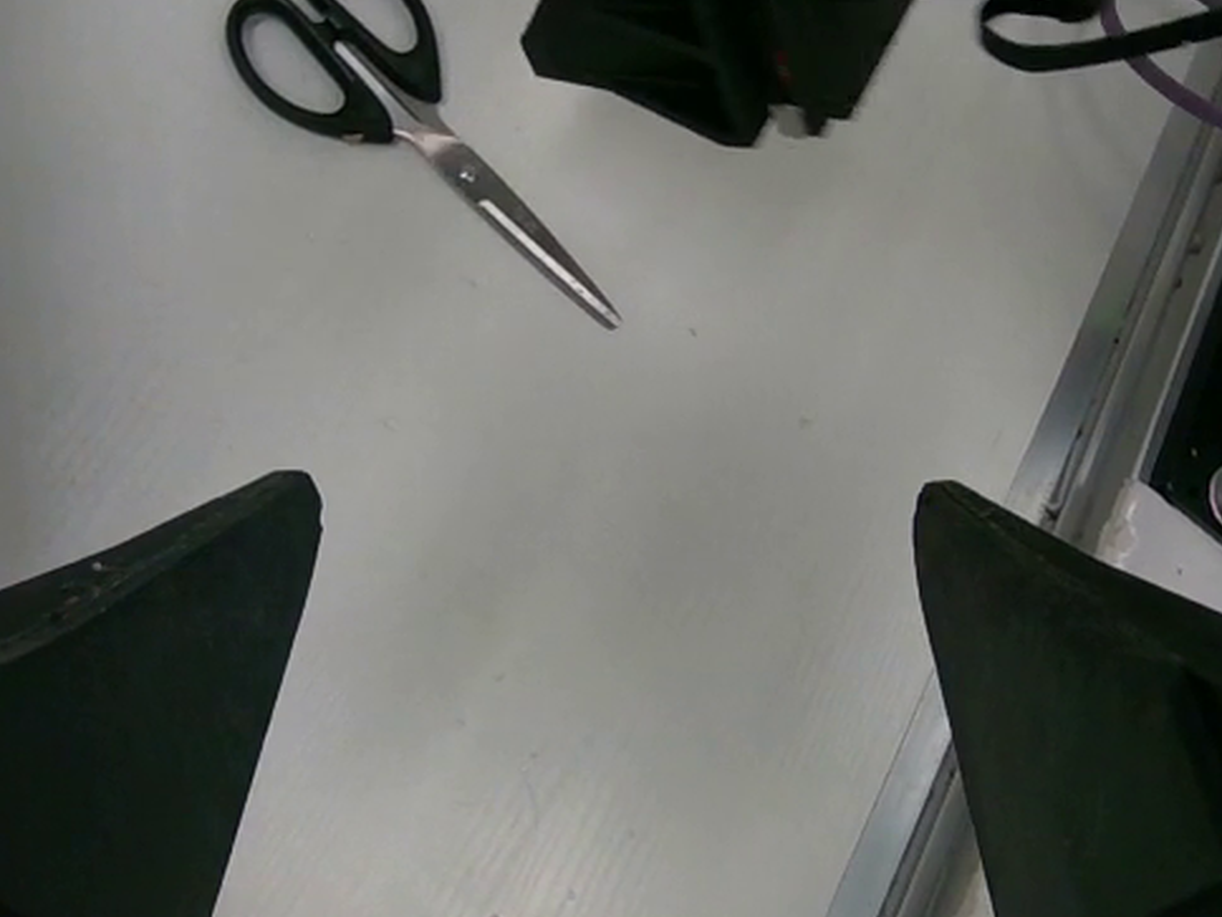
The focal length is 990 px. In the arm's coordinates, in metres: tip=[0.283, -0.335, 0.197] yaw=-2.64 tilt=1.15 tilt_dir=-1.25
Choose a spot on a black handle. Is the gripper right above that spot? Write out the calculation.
Black handle: at (362, 117)
Where the gripper would land: (416, 558)
Error right in the picture ≈ -0.027 m
Error up in the picture ≈ 0.138 m
Picture right, in the arm's axes = (cos(yaw), sin(yaw)) = (cos(-2.64), sin(-2.64)) = (-0.877, -0.481)
Picture up, in the arm's axes = (-sin(yaw), cos(yaw)) = (0.481, -0.877)
Move = error right * picture right + error up * picture up = -0.027 * (-0.877, -0.481) + 0.138 * (0.481, -0.877) = (0.090, -0.108) m
Goal = tip + move = (0.283, -0.335) + (0.090, -0.108) = (0.373, -0.443) m
Length of the move = sqrt(0.090^2 + (-0.108)^2) = 0.141 m
Lined up (within 0.02 m)? 0.141 >= 0.02, so no
